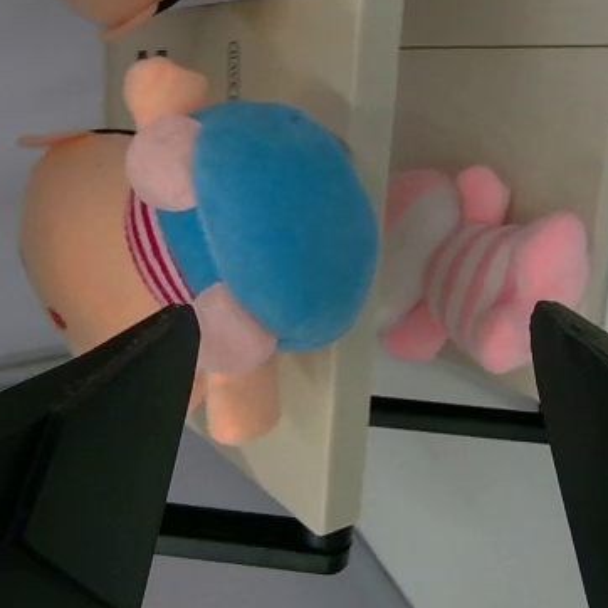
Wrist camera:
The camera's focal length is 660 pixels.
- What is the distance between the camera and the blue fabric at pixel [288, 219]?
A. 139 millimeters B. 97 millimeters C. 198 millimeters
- C. 198 millimeters
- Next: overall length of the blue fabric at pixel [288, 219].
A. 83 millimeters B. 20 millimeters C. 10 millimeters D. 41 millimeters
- A. 83 millimeters
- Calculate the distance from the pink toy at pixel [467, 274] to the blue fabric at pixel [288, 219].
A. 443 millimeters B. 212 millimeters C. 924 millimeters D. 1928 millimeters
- B. 212 millimeters
